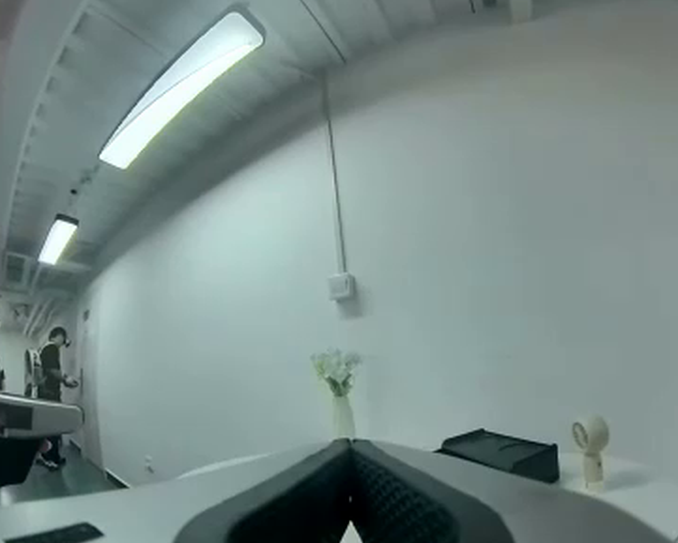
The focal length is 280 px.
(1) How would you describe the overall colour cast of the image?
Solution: The image has a cool, slightly greenish cast.
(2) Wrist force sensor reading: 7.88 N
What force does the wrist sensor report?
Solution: It reports 7.88 N.
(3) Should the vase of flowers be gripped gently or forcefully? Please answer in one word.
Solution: Gently
(4) How far away does the surface at 256,198 sit from the point where this was shot? Roughly is fine.
Solution: 136 centimetres
(5) What's the depth to the box at 502,453? Roughly is fine.
Solution: 46 centimetres
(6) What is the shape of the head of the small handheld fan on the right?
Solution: The head of the fan is round.
